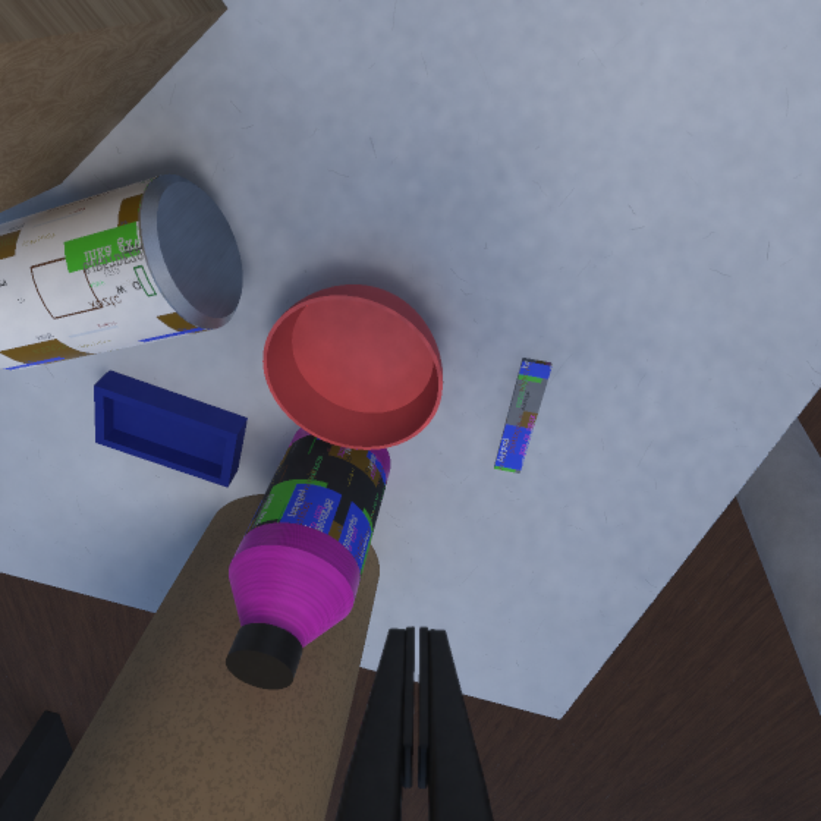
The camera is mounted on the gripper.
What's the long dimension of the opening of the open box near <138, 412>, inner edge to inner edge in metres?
0.073 m
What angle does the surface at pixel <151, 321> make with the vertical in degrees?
63 degrees
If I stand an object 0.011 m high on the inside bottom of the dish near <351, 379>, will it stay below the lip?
yes
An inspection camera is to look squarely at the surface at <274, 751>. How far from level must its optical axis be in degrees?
0 degrees
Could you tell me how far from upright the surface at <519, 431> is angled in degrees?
90 degrees
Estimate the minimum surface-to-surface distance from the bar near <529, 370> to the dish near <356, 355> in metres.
0.040 m
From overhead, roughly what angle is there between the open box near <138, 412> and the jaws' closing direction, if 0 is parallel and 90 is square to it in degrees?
18 degrees
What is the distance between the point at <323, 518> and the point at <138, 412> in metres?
0.151 m
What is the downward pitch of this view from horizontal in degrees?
52 degrees
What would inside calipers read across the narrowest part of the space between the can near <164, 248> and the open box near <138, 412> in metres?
0.030 m
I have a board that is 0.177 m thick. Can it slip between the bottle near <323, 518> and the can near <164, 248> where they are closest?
no
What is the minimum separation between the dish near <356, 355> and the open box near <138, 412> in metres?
0.047 m
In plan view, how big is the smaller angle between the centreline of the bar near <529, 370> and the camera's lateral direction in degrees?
84 degrees
